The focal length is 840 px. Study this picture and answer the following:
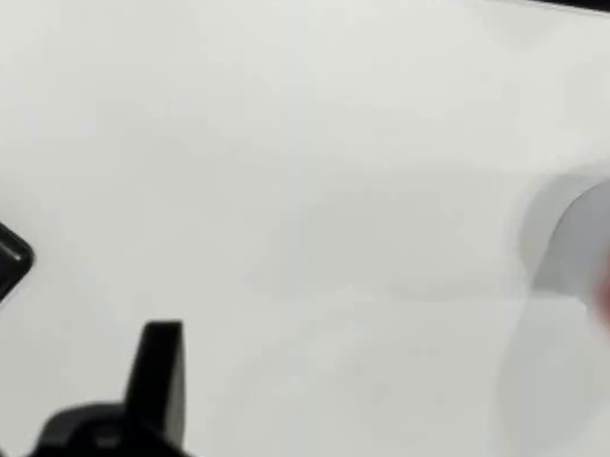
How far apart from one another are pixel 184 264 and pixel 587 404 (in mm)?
341

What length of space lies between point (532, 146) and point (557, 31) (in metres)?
0.075

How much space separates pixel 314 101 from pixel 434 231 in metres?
0.129

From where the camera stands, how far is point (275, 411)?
62.8 centimetres

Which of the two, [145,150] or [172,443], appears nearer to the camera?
[172,443]

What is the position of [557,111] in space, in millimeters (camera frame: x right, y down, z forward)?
(165, -76, 571)

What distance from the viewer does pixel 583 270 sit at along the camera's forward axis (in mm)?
565

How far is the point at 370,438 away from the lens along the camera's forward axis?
65.3 cm

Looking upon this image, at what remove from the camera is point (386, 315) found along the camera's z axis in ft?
2.003

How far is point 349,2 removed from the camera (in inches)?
20.42

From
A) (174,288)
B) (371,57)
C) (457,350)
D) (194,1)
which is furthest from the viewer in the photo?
(457,350)

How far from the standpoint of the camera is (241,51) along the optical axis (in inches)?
20.37

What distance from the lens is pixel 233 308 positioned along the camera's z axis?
58.7cm

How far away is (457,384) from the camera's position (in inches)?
25.45

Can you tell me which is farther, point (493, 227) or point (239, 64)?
point (493, 227)

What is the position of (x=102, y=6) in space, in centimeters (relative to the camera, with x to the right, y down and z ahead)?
(-11.9, -13.0, 49.2)

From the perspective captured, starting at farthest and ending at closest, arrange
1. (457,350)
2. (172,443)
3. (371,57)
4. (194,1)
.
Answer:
(457,350)
(371,57)
(194,1)
(172,443)

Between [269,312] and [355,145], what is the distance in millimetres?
134

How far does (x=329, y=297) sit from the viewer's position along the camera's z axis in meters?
0.597

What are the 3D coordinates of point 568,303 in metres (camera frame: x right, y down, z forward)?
(0.192, 0.056, 0.633)

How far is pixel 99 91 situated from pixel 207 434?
0.889 feet

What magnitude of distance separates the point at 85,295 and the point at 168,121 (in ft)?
0.441

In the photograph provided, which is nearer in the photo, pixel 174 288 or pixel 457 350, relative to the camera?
pixel 174 288
